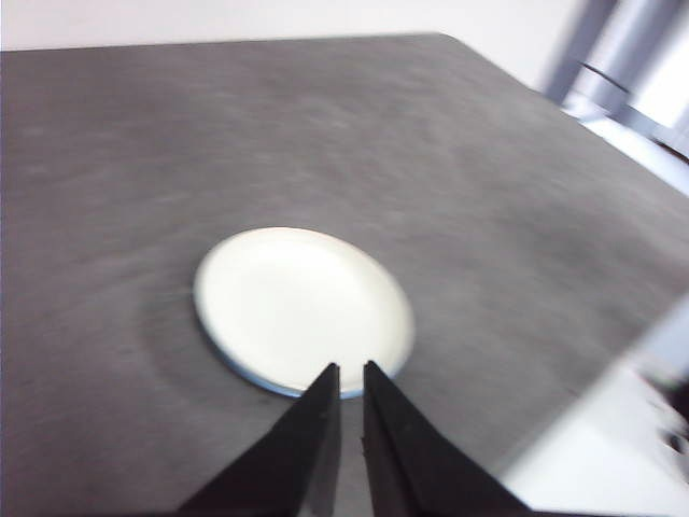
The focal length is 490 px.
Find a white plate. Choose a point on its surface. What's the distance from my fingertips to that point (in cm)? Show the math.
Where the fingertips would meet: at (356, 376), depth ≈ 12.3 cm
White plate: at (293, 301), depth ≈ 50.1 cm
Forward = object depth − fingertip depth = 50.1 − 12.3 = 37.8 cm
Right of the fingertips ≈ -6.2 cm
Down from the fingertips ≈ 1.3 cm
Straight-line distance = √(forward² + right² + down²) = √(37.8² + (-6.2)² + 1.3²) = 38.3 cm
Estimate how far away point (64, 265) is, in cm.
46.3
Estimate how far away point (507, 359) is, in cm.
52.5
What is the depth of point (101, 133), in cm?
61.4
